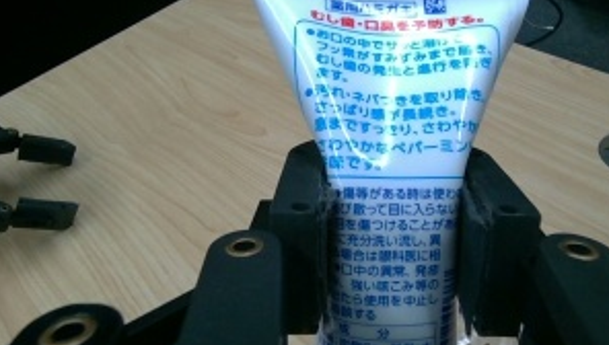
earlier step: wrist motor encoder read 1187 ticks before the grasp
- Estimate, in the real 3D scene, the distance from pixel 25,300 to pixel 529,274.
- 14.1 in
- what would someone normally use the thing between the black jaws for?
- brushing teeth
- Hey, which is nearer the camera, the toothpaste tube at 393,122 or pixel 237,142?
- the toothpaste tube at 393,122
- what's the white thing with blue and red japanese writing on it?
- it's a tube of toothpaste.
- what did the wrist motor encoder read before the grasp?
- 1187 ticks
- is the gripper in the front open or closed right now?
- closed around an object
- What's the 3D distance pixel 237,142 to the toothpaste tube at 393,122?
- 12.9 in
